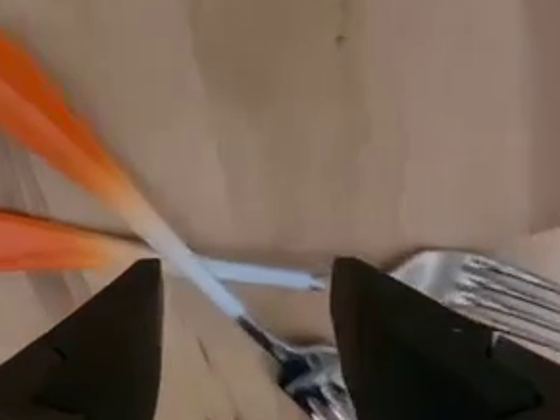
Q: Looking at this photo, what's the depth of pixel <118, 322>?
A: approx. 7.6 centimetres
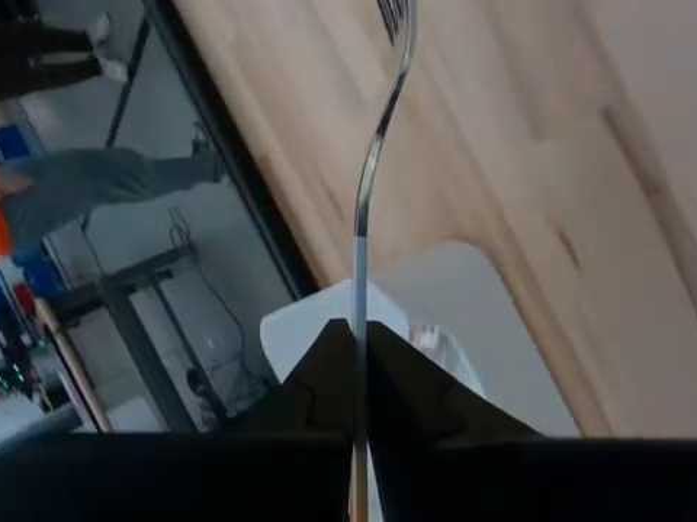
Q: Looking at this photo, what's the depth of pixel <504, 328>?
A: approx. 24.2 centimetres
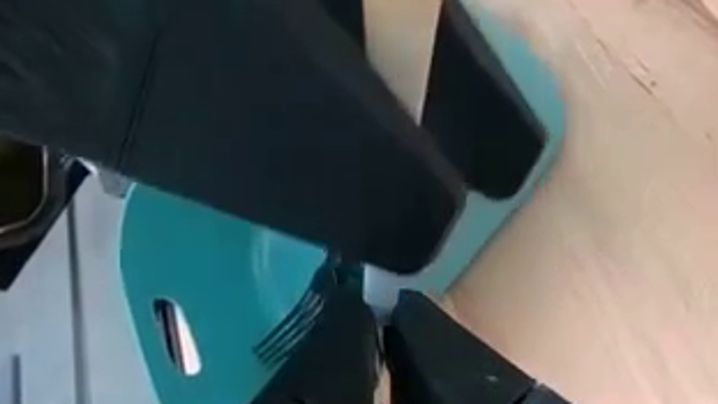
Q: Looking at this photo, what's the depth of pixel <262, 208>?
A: approx. 7.9 centimetres
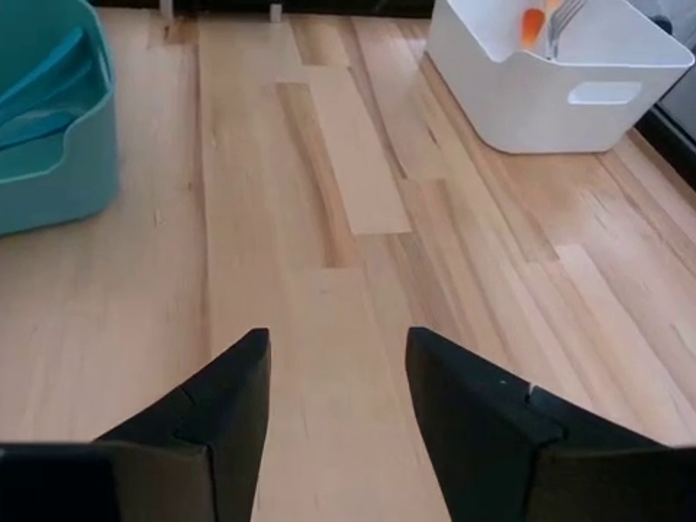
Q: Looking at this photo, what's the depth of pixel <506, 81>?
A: approx. 35.7 centimetres
